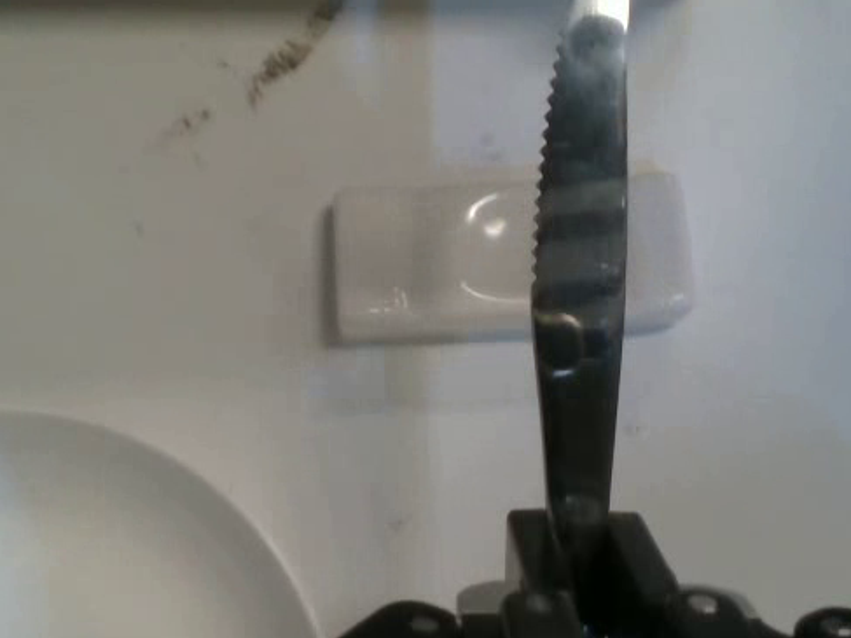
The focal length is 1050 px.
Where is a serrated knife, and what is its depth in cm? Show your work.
Position in the image: (579, 296)
Edges: (534, 269), (625, 272)
Span in the image = √((625 - 534)² + (272 - 269)²) = 91 px
True span ≈ 1.4 cm
Distance from the camera = focal length × true span / span in the image = 1050 × 1.4 / 91 = 16.2 cm
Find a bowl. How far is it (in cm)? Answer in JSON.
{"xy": [55, 591], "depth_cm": 30.0}
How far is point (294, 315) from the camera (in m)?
0.316
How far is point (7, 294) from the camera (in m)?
0.313
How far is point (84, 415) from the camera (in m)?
0.311
